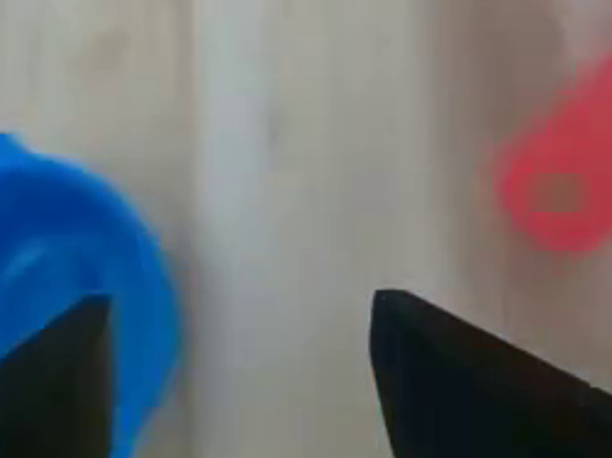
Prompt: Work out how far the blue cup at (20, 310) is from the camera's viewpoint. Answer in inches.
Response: 9.1 inches

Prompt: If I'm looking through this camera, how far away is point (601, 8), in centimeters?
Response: 24.3 centimeters

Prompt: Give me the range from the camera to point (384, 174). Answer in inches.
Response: 9.3 inches

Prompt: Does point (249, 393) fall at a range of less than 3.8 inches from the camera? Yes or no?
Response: No

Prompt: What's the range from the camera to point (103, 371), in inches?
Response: 3.5 inches

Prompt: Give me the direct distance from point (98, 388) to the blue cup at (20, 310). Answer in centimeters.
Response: 15.7 centimeters

